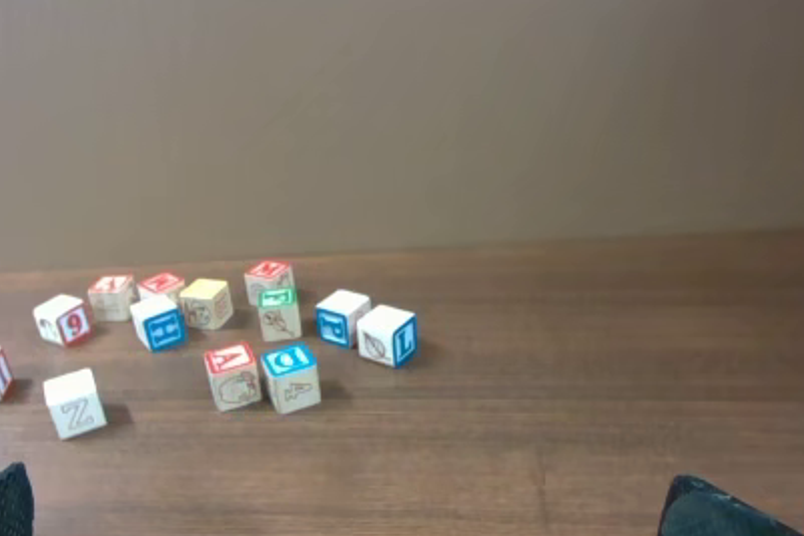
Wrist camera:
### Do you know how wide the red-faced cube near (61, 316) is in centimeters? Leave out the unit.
3.9

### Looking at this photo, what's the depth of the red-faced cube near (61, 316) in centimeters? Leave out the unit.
52.1

